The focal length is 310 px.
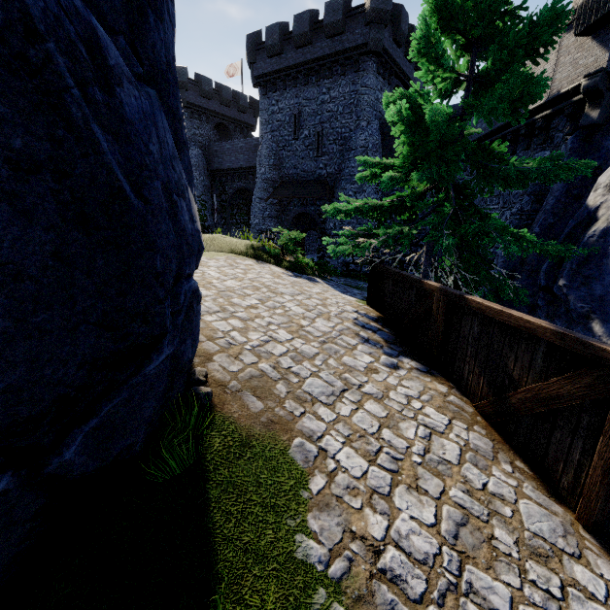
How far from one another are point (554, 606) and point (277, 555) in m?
2.35

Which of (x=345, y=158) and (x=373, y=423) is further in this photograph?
(x=345, y=158)

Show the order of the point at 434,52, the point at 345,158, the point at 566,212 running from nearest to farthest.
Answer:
the point at 434,52
the point at 566,212
the point at 345,158

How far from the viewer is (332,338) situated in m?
6.13

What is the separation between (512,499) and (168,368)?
3.85 meters

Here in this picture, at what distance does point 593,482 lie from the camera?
3213 millimetres

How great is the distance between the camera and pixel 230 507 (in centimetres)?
291

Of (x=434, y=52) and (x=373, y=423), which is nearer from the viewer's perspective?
(x=373, y=423)

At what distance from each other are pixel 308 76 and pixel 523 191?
59.2 ft

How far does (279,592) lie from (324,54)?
26677 millimetres

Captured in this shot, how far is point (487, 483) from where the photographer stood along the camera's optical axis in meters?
3.58

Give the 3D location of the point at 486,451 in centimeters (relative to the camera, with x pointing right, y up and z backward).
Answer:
(233, -189, -404)

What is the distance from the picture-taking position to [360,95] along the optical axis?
67.9ft

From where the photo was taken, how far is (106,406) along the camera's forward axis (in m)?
2.08

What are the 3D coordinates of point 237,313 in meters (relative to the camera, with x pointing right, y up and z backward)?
(-1.35, -0.17, -6.17)

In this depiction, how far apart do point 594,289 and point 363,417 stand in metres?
6.75

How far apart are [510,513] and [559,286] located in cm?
665

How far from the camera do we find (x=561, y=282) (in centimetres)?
767

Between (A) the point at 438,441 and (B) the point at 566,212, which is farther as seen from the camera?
(B) the point at 566,212

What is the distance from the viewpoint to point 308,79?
73.7 ft

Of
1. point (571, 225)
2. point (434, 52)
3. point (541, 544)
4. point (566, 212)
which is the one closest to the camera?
point (541, 544)

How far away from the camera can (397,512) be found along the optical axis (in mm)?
3158

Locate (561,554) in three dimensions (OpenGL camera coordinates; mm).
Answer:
(2445, -2374, -2992)
